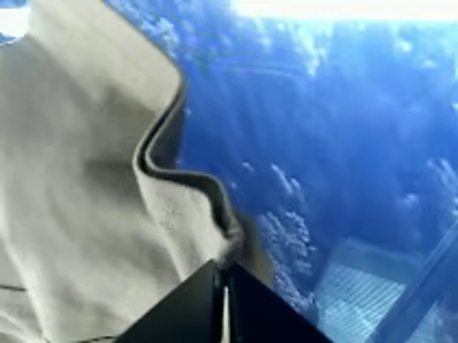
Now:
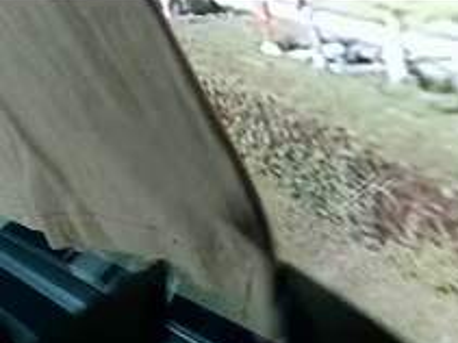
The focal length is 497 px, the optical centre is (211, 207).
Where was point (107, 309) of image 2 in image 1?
on the gripper
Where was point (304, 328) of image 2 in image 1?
on the gripper
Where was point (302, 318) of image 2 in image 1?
on the gripper
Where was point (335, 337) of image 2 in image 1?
on the gripper
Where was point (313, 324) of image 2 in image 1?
on the gripper
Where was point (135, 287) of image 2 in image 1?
on the gripper
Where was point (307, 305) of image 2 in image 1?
on the gripper
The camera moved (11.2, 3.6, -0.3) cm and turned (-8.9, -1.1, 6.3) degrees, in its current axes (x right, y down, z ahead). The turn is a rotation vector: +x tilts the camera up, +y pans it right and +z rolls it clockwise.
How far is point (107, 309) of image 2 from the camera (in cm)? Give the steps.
In image 1: it moves with the camera, so can't triangulate
Estimated depth ≈ 12.4 cm
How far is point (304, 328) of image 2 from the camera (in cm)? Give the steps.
In image 1: it moves with the camera, so can't triangulate
Estimated depth ≈ 12.6 cm
